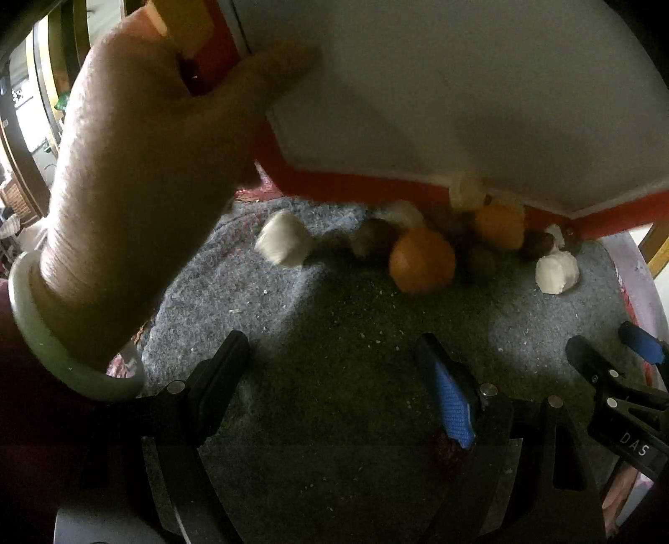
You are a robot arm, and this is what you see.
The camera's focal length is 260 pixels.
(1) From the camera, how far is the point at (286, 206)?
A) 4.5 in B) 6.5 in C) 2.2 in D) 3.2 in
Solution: B) 6.5 in
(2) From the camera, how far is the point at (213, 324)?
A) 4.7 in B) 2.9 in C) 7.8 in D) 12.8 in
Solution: A) 4.7 in
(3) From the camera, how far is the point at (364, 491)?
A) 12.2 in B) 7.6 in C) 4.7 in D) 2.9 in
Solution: D) 2.9 in
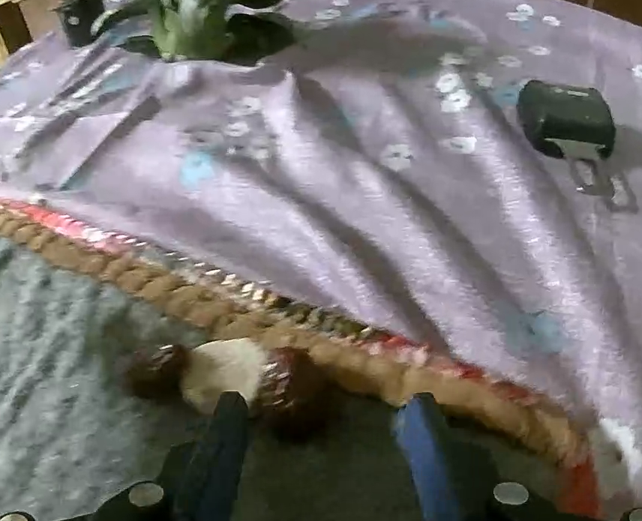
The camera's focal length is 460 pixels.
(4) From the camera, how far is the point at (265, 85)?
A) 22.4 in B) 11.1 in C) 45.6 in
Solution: B) 11.1 in
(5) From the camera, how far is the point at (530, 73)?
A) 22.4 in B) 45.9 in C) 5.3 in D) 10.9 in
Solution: D) 10.9 in
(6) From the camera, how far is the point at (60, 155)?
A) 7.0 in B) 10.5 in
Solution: B) 10.5 in
